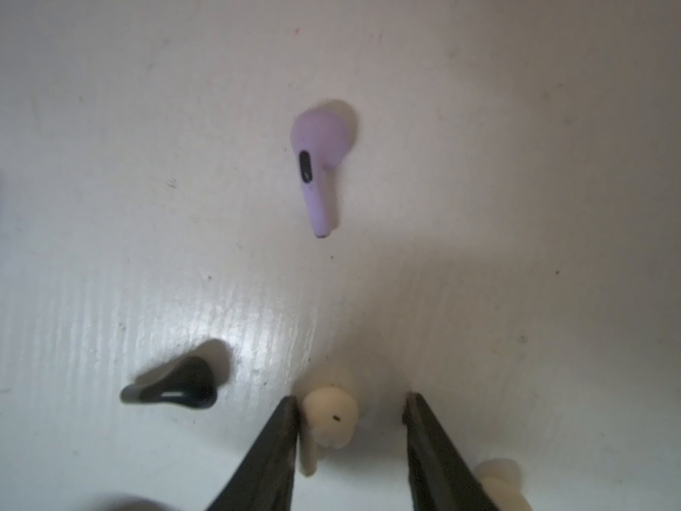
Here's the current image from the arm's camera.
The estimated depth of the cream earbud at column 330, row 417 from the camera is 9.6 cm.
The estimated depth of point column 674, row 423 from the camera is 9.5 cm.
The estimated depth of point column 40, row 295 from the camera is 9.5 cm.
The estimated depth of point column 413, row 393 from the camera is 9.7 cm.
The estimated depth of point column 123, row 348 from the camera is 9.7 cm.
